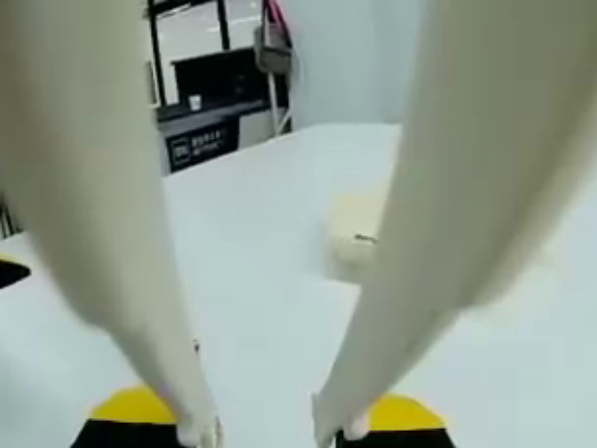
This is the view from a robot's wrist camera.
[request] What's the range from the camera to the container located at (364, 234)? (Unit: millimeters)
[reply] Maybe 361 millimeters.
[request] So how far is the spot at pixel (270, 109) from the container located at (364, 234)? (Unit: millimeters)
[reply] approx 2558 millimeters
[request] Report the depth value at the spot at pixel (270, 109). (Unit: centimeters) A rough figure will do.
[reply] About 278 centimeters from the camera.
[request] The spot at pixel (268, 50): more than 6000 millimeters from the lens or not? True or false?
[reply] false
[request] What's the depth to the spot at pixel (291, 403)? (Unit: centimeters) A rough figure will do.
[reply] Estimated at 22 centimeters.
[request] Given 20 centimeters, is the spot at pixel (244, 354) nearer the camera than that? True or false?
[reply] false
